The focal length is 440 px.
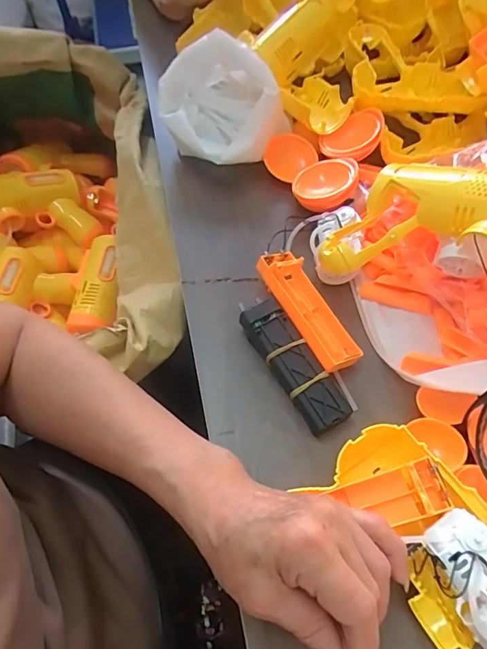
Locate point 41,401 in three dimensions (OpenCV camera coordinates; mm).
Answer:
(-131, 50, 286)

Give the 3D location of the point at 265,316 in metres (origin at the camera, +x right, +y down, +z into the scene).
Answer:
(0.017, -0.005, 0.343)

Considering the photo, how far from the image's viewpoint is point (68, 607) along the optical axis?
270mm

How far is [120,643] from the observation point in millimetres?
284

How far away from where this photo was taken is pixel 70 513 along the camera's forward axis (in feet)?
1.03

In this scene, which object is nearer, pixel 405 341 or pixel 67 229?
pixel 405 341

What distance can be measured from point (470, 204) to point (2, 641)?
35.8 centimetres

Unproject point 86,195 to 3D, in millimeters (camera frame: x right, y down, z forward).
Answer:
(-226, -185, 656)

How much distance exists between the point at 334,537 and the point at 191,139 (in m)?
0.38

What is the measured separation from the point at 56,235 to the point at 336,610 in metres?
0.60

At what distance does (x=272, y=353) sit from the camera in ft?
1.09

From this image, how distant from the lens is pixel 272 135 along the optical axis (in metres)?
0.45

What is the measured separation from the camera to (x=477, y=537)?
0.25m

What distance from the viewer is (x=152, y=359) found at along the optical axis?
38.9cm

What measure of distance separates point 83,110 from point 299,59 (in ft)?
1.19

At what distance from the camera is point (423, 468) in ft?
0.90

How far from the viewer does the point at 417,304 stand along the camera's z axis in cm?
37.0

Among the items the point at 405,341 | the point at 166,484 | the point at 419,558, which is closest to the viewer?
the point at 166,484

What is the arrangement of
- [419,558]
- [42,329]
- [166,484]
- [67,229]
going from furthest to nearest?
[67,229] > [42,329] > [419,558] > [166,484]

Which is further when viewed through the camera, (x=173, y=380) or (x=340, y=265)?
(x=173, y=380)

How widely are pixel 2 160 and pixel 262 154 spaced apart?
1.377 ft

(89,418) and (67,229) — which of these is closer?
(89,418)

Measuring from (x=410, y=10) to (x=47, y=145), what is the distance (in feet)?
1.73
